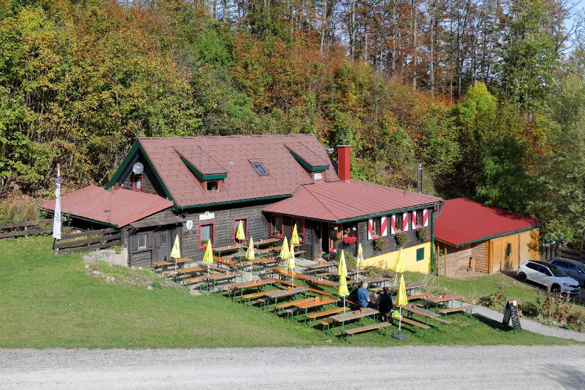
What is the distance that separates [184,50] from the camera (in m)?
39.0

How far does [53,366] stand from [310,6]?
45.2 meters

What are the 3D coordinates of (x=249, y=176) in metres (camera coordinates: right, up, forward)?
(-2.15, 0.91, 26.72)

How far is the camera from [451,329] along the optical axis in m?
17.1

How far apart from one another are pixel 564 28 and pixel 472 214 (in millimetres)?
28267

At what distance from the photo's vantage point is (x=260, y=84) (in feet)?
140

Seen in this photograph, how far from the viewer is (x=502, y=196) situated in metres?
35.6

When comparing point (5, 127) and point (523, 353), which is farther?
point (5, 127)

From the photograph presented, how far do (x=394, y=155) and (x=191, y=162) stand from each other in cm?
2151

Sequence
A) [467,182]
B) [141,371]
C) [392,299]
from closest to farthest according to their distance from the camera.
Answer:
[141,371], [392,299], [467,182]

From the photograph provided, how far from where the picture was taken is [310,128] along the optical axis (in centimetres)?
3922

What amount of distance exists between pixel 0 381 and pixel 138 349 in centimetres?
312

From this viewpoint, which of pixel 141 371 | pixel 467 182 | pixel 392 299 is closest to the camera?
pixel 141 371

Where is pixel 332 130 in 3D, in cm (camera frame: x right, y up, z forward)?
(318, 507, 4178)

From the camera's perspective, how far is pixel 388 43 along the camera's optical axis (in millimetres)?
52906

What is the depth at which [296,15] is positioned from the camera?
50250 mm

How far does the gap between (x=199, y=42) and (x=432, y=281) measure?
1120 inches

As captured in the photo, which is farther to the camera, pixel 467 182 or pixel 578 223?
pixel 467 182

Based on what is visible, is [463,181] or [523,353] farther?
[463,181]

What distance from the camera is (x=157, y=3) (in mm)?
46156

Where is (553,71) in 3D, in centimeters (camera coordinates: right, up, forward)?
(2348, 1106, 4759)

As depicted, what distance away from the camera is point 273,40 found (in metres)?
46.3

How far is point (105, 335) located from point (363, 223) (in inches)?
570
